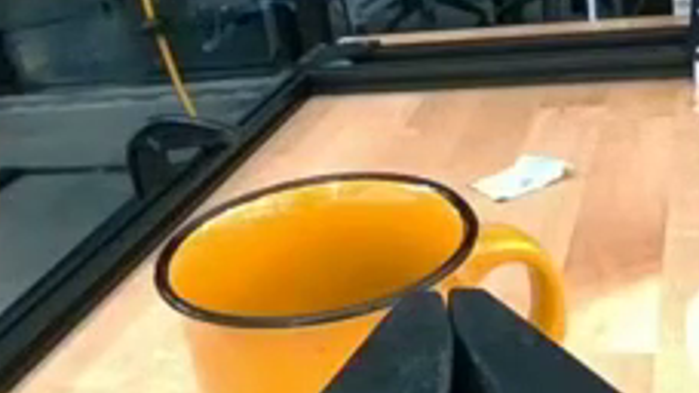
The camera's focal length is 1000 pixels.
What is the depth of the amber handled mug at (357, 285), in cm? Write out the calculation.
True size ≈ 12.0 cm
Endpoints: (194, 355), (502, 225)
Apparent size = √((502 − 194)² + (355 − 225)²) = 334 px
Depth = focal length × true size / apparent size = 1000 × 12.0 / 334 = 35.9 cm
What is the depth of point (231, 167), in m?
0.688
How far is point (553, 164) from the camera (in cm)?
61.8
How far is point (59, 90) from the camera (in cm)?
390.9
